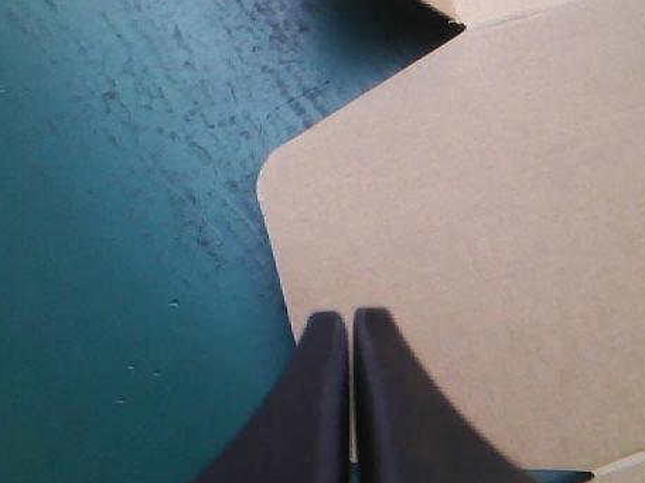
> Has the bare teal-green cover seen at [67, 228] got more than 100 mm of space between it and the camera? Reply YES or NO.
YES
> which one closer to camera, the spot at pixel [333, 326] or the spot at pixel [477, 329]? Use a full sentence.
Looking at the spot at pixel [333, 326] and the spot at pixel [477, 329], the camera sits closer to the spot at pixel [333, 326].
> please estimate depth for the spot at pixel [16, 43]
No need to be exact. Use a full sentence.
The distance between the lens and the spot at pixel [16, 43] is 302 mm.
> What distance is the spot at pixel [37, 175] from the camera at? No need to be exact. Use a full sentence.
The spot at pixel [37, 175] is at a depth of 296 mm.
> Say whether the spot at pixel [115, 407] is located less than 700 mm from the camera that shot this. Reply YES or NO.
YES
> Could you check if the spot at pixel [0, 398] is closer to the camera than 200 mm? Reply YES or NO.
NO
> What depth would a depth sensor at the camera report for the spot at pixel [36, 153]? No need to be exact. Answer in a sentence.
The camera's distance to the spot at pixel [36, 153] comes out to 297 mm.
